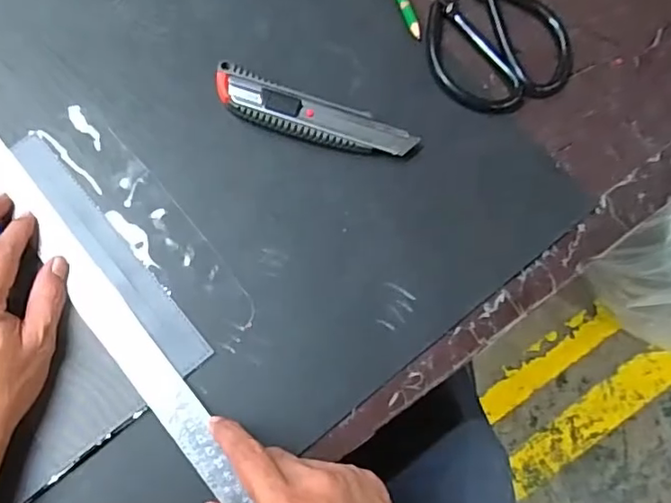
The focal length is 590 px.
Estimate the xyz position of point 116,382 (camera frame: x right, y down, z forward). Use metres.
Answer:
(-0.150, 0.090, 0.375)

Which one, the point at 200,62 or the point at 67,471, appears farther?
the point at 200,62

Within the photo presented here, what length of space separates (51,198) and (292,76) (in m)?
0.207

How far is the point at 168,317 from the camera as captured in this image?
1.312ft

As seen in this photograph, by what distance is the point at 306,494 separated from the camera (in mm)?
319

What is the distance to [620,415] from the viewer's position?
4.143 feet

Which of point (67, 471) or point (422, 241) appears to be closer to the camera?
point (67, 471)

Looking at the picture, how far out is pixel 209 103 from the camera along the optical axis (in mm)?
451

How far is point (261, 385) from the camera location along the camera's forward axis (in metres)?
0.396

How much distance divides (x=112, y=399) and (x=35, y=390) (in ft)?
0.166

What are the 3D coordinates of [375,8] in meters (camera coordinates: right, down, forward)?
(0.027, -0.194, 0.496)

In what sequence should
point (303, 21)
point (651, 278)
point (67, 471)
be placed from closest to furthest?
point (67, 471)
point (303, 21)
point (651, 278)

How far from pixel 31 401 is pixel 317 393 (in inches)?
7.55

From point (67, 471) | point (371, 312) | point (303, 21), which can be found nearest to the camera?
point (67, 471)

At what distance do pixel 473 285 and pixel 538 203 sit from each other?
8.4 centimetres

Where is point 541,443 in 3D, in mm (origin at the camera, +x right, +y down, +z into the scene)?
(390, 380, 1216)

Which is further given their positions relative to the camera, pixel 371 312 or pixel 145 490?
pixel 371 312

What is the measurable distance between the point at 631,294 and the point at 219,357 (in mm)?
1018

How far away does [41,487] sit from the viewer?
13.86 inches

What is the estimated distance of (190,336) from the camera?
398 mm

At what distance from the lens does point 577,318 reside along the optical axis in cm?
130.3

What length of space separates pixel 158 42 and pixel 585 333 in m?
1.113

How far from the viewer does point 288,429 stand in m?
0.389
